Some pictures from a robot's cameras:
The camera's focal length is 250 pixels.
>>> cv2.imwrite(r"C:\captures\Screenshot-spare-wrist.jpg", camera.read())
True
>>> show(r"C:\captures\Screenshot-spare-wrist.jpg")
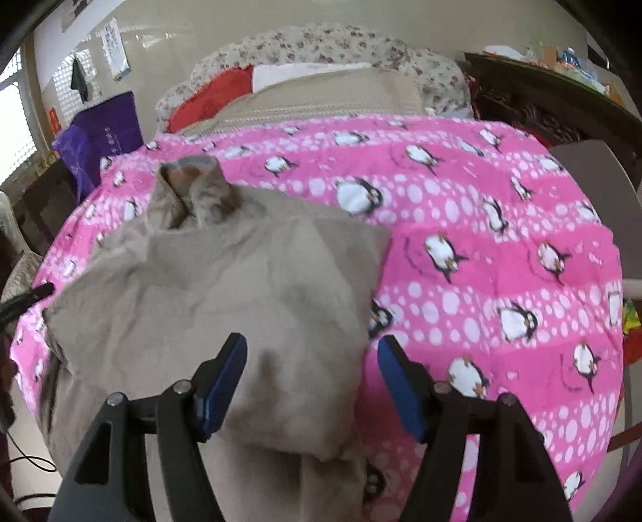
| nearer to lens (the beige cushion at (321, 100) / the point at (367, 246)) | the point at (367, 246) |
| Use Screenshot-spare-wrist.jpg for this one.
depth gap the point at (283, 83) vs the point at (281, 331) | 0.428 metres |
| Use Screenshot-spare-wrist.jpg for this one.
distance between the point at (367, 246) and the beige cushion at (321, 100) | 0.563 metres |
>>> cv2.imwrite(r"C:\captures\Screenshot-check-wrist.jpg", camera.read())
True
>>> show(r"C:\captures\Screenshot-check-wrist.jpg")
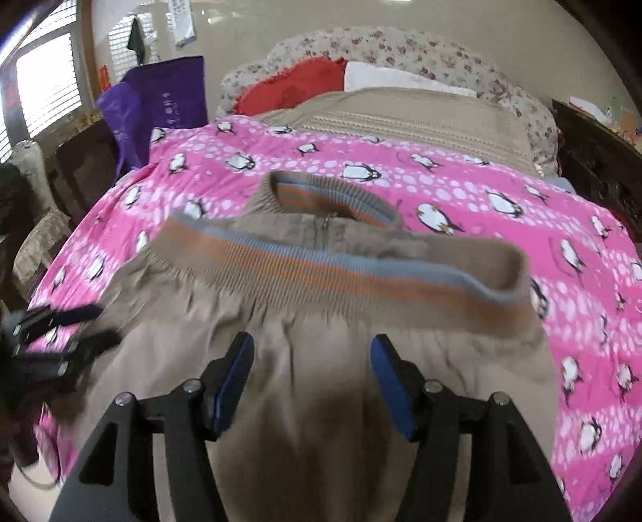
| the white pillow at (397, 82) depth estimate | 0.511 metres |
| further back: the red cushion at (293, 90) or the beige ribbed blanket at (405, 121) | the red cushion |
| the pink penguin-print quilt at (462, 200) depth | 0.233 metres |
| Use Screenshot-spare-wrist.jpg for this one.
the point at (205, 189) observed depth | 0.232 metres |
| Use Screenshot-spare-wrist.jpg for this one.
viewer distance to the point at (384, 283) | 0.223 metres |
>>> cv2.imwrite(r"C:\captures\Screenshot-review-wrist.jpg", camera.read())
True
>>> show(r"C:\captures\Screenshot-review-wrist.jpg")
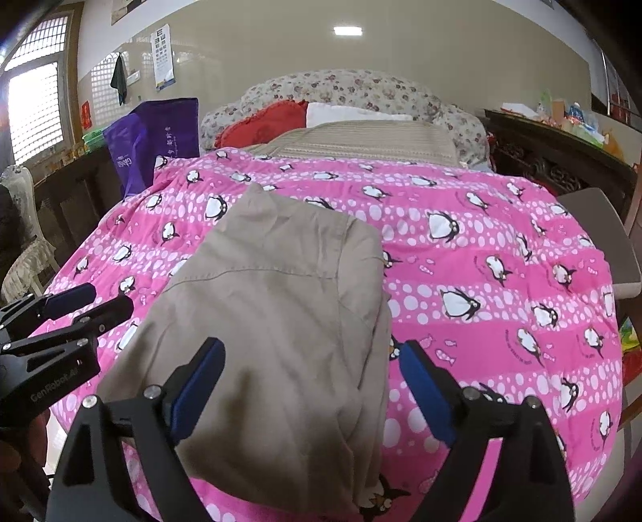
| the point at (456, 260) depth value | 0.311 metres |
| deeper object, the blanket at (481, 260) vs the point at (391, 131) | the point at (391, 131) |
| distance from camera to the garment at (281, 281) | 0.198 metres |
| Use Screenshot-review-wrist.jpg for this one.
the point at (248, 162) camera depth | 0.578 metres |
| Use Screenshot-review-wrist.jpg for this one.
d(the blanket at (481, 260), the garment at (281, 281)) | 0.297 metres |
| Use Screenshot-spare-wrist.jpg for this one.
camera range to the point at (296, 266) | 0.197 metres |
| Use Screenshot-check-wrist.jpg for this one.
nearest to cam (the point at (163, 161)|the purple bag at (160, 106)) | the point at (163, 161) |
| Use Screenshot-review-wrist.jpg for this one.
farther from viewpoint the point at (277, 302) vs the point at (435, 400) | the point at (277, 302) |
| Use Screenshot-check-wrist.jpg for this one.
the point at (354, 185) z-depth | 0.170 metres |
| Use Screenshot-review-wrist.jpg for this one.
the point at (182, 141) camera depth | 0.643 metres |
